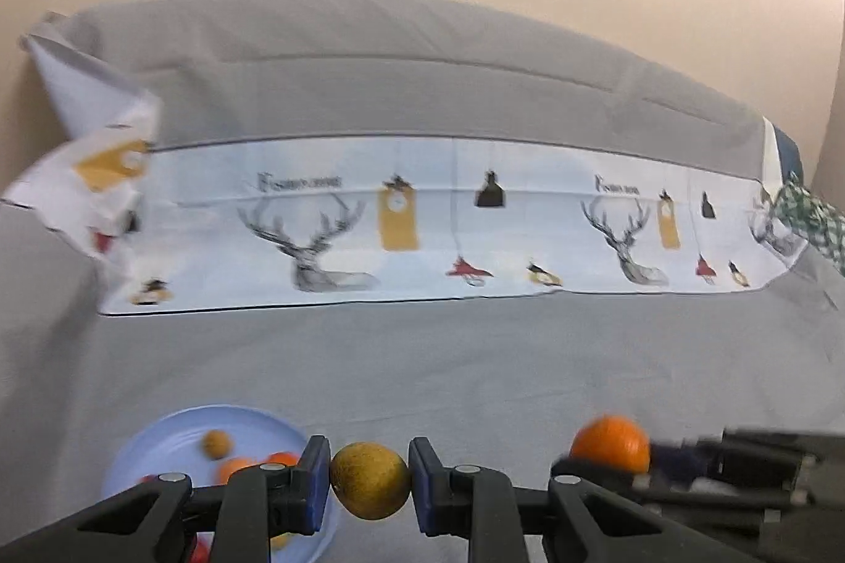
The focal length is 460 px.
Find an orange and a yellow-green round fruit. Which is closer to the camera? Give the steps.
Orange: pixel (616, 441), depth ≈ 18.2 cm
Yellow-green round fruit: pixel (370, 477), depth ≈ 12.6 cm
Compare the depths: 12.6 < 18.2
Closer: yellow-green round fruit
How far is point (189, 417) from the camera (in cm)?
39.8
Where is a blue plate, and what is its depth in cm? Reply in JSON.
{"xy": [167, 446], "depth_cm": 38.1}
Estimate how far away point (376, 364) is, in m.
0.53
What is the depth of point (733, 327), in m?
0.68
